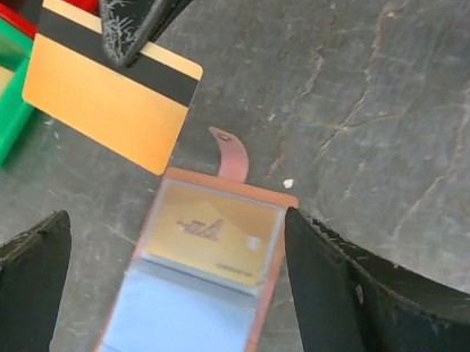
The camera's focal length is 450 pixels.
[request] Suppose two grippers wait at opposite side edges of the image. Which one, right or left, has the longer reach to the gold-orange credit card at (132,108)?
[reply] Right
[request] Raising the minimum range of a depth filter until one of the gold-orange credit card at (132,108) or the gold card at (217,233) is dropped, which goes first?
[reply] The gold-orange credit card
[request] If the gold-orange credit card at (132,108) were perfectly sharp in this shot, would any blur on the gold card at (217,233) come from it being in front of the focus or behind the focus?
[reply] Behind the focus
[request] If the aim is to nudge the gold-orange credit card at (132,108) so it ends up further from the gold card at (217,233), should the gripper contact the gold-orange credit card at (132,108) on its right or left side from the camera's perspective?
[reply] Right
